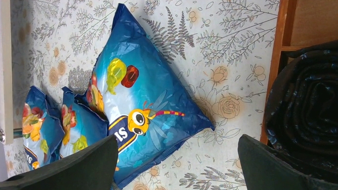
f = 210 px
<question>The dark rolled cloth at column 325, row 106: left or right of the hand?</question>
<answer>right</answer>
<question>how much further forward from fingertips to the dark rolled cloth at column 325, row 106
[centimeters] No need to be exact.</question>
<answer>about 3 centimetres</answer>
